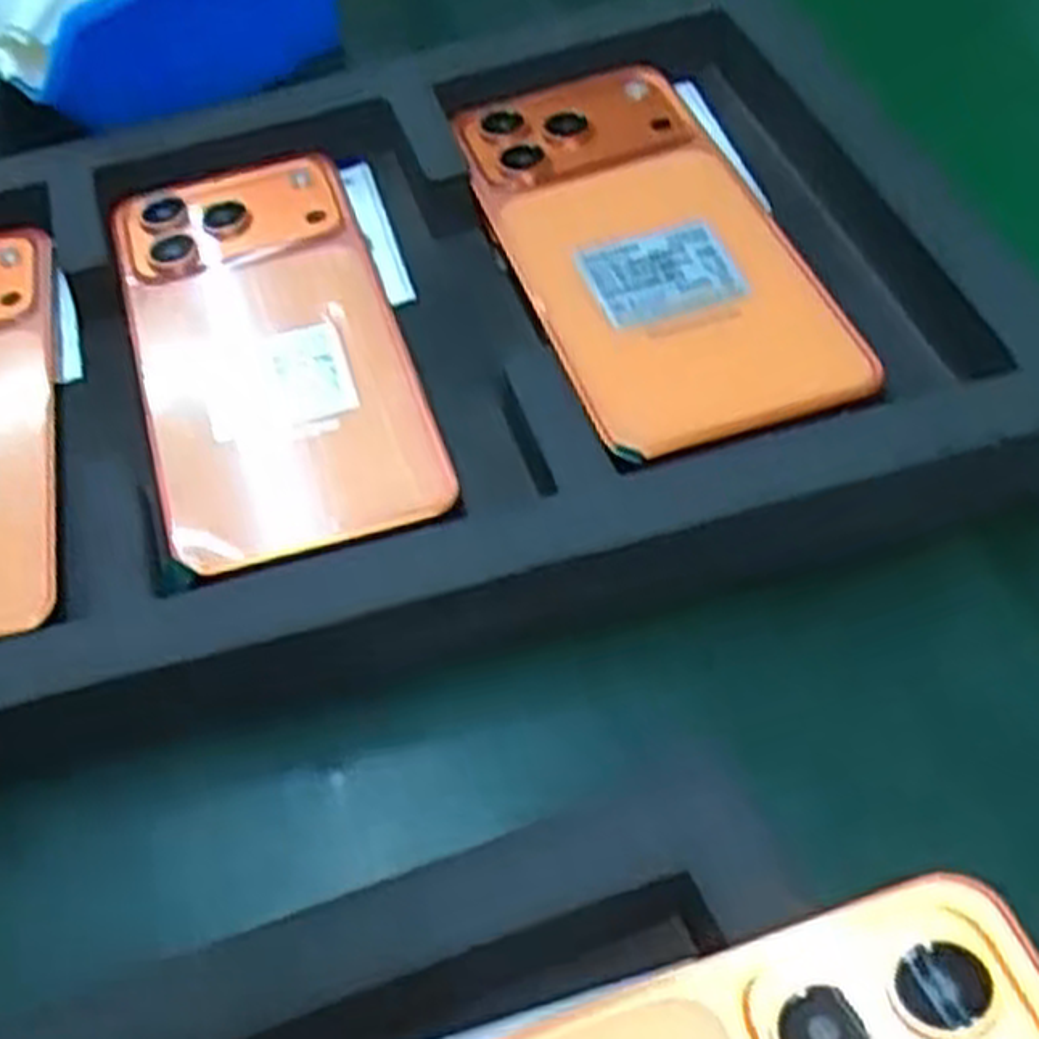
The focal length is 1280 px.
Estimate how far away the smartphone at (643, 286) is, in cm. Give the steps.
Opposite edges: (572, 81), (756, 430)
Actual size across the view ≈ 11.7 cm
Apparent size = √((756 − 572)² + (430 − 81)²) = 395 px
Depth = focal length × actual size / apparent size = 1280 × 11.7 / 395 = 37.9 cm
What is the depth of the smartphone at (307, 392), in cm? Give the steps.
Opposite edges: (228, 173), (321, 548)
Actual size across the view ≈ 11.3 cm
Apparent size = √((321 − 228)² + (548 − 173)²) = 386 px
Depth = focal length × actual size / apparent size = 1280 × 11.3 / 386 = 37.5 cm
